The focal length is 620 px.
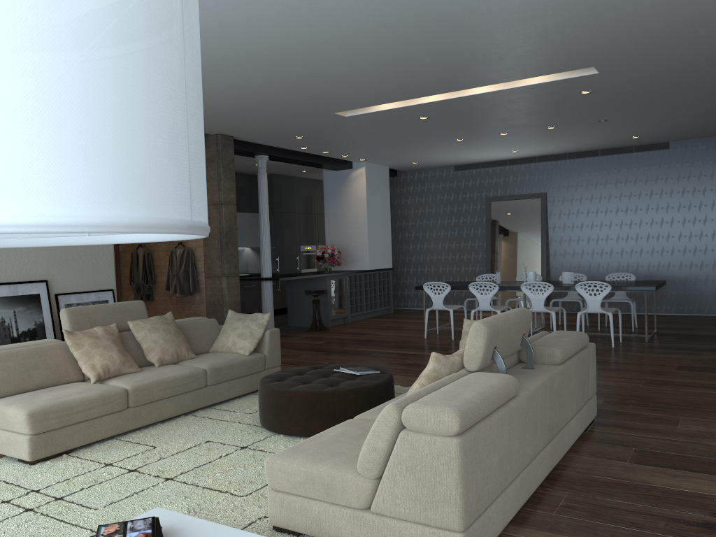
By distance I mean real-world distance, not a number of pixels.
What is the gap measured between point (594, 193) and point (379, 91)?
6.34 m

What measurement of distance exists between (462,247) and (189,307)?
599 cm

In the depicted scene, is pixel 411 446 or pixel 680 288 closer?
pixel 411 446

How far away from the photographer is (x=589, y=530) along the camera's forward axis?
285 centimetres

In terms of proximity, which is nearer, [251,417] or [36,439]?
[36,439]

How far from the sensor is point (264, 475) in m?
3.67

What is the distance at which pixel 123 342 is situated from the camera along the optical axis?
5.28 m

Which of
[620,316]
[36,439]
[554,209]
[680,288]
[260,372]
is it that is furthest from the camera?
[554,209]

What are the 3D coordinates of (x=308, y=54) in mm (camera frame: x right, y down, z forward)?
(-423, -1812, 5242)

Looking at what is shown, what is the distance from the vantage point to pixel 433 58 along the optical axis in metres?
5.48

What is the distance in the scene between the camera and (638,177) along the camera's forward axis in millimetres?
10977

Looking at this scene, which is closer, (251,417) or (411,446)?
(411,446)

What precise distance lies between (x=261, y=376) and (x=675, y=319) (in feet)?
24.3

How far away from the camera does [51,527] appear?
3.05 meters

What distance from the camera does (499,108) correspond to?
25.0ft

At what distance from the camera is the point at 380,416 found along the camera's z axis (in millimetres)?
2578

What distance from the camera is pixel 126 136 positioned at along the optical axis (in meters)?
0.69

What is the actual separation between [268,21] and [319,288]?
673 cm

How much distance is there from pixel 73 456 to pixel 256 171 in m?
9.08

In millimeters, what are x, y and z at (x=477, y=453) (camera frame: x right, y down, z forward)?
(488, 753, 2525)

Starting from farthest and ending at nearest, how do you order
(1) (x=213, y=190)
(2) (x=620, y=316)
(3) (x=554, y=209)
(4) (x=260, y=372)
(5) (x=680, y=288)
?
(3) (x=554, y=209) → (5) (x=680, y=288) → (1) (x=213, y=190) → (2) (x=620, y=316) → (4) (x=260, y=372)

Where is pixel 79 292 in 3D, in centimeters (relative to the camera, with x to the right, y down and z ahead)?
(-300, 26, 667)

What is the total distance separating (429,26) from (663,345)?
5284 mm
